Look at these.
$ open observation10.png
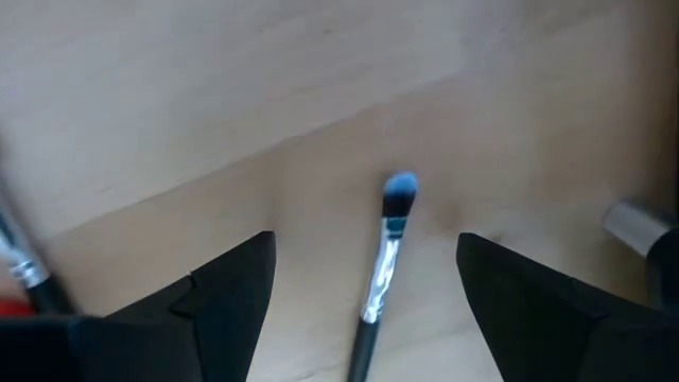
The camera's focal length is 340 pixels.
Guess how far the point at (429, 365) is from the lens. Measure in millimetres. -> 143 millimeters from the camera.
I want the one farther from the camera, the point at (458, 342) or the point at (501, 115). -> The point at (458, 342), it's more distant.
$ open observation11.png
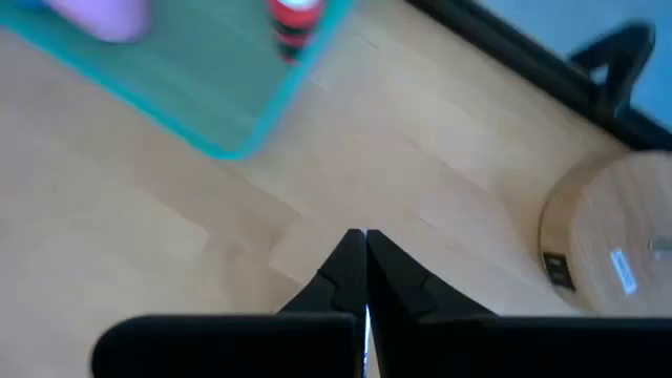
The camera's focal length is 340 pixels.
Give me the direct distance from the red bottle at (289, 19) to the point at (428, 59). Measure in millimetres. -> About 131 millimeters, straight-line.
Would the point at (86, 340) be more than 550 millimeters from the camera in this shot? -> no
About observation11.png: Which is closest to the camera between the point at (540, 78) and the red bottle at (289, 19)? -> Looks like the red bottle at (289, 19).
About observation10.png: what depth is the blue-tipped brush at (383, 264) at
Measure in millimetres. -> Approximately 118 millimeters.
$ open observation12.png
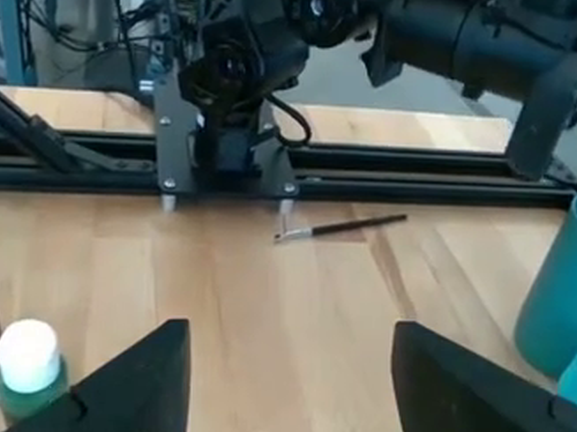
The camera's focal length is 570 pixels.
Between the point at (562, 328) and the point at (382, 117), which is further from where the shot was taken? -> That's the point at (382, 117).
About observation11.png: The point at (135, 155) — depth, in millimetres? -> 256 millimeters from the camera.
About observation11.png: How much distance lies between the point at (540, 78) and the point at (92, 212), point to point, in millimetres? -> Around 367 millimeters, point to point.
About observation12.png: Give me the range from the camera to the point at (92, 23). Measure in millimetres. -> Roughly 2307 millimeters from the viewpoint.
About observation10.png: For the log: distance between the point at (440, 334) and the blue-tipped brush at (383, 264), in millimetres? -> Best guess: 44 millimeters.
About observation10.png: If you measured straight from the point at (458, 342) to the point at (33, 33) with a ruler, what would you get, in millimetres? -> Estimated: 170 millimeters.
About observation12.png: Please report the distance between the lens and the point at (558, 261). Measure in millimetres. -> The point at (558, 261) sits about 394 millimeters away.
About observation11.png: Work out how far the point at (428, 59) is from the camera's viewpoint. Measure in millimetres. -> 279 millimeters, roughly.
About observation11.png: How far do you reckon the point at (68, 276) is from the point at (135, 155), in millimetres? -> roughly 101 millimeters
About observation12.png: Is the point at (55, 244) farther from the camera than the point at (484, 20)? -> yes
